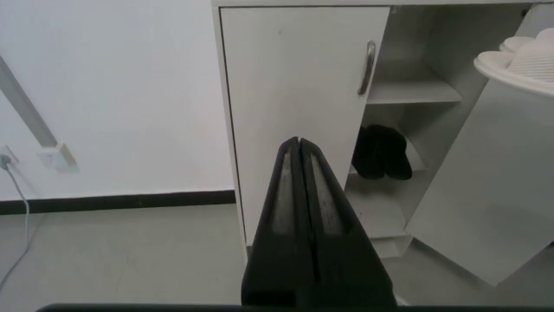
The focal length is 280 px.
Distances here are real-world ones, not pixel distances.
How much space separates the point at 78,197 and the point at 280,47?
1.055 metres

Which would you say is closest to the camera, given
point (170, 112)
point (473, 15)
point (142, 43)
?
point (473, 15)

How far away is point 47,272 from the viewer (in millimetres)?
975

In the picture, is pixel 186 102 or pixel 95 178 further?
pixel 95 178

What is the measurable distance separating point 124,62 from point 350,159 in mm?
667

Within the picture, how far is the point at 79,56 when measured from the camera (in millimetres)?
760

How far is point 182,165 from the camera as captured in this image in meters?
1.039

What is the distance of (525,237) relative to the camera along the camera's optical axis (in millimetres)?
663

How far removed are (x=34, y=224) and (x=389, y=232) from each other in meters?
1.338

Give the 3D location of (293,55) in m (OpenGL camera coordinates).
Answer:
(0.032, 0.180, -0.485)

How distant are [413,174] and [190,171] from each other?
2.546 ft

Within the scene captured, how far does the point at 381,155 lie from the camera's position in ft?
2.730

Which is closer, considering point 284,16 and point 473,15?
point 284,16

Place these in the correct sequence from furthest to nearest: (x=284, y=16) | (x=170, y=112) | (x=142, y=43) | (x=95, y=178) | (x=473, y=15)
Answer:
(x=95, y=178) → (x=170, y=112) → (x=142, y=43) → (x=473, y=15) → (x=284, y=16)

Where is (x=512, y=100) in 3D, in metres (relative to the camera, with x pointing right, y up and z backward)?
(0.480, 0.120, -0.560)

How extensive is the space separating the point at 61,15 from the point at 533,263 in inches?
66.70

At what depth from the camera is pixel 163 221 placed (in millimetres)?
1116

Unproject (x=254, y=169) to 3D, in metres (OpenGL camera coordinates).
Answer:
(-0.048, -0.023, -0.656)

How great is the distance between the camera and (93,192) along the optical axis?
1092 mm

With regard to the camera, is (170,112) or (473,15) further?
(170,112)

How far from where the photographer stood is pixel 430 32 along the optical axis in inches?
30.84

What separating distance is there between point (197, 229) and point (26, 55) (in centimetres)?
74.7

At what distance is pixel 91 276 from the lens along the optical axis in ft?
3.180
